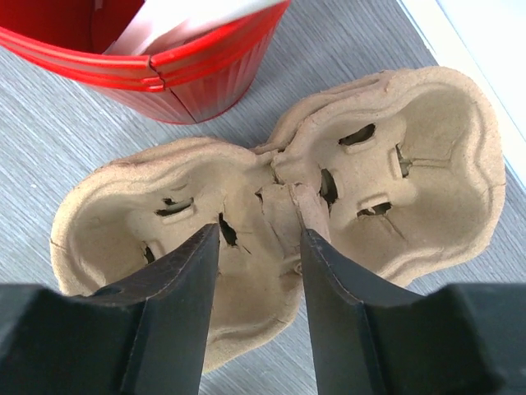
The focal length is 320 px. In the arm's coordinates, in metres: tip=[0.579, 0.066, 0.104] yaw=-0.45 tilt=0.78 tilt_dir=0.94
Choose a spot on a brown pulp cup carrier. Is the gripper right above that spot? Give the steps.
Brown pulp cup carrier: at (271, 197)
Where the gripper would land: (257, 234)
Gap right in the picture ≈ 0.004 m
Gap up in the picture ≈ 0.019 m
Picture right, in the arm's axes = (cos(yaw), sin(yaw)) = (cos(-0.45), sin(-0.45)) = (0.900, -0.435)
Picture up, in the arm's axes = (-sin(yaw), cos(yaw)) = (0.435, 0.900)
Move = gap right * picture right + gap up * picture up = 0.004 * (0.900, -0.435) + 0.019 * (0.435, 0.900) = (0.012, 0.015) m
New position = tip + move = (0.579, 0.066) + (0.012, 0.015) = (0.591, 0.081) m
Length of the move = sqrt(0.012^2 + 0.015^2) = 0.019 m
Lined up (within 0.02 m)? 0.019 < 0.02, so yes
